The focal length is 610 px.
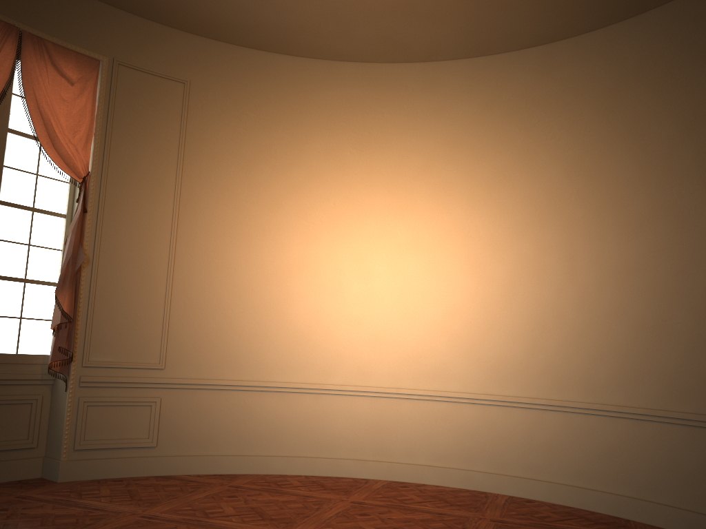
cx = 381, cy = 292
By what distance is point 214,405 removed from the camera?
5.87 m

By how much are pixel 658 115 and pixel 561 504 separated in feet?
11.1

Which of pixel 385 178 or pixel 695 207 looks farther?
pixel 385 178

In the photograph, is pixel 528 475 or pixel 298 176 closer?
pixel 528 475

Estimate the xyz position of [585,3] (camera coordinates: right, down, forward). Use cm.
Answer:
(173, -246, 520)

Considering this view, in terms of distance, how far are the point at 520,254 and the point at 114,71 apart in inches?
162

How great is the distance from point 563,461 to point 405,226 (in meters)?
2.69

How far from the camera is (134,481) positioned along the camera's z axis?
5324 mm

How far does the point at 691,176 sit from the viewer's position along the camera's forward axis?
4.81m

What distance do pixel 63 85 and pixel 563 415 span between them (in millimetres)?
5236

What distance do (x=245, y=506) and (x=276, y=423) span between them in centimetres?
139

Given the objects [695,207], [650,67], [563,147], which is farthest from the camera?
[563,147]

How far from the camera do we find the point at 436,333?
601cm

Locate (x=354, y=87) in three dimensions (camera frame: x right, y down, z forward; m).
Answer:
(-0.28, -2.16, 6.41)

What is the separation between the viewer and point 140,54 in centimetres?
576

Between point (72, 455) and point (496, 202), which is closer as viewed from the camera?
point (72, 455)

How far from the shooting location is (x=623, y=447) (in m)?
5.00

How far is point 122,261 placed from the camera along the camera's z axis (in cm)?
556

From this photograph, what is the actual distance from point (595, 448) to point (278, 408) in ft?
9.67

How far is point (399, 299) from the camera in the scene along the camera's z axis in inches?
241

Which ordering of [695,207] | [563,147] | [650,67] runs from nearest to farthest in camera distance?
[695,207] < [650,67] < [563,147]

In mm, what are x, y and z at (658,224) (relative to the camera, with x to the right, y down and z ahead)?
(2262, -559, 4982)

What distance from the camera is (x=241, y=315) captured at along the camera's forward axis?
19.7ft
